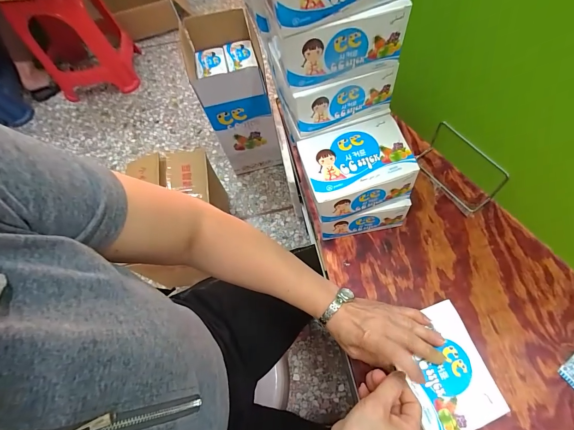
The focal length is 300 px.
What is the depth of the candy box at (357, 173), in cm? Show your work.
Endpoints: (309, 183), (411, 149)
True size ≈ 15.3 cm
Apparent size = √((411 - 309)² + (183 - 149)²) = 108 px
Depth = focal length × true size / apparent size = 300 × 15.3 / 108 = 42.5 cm
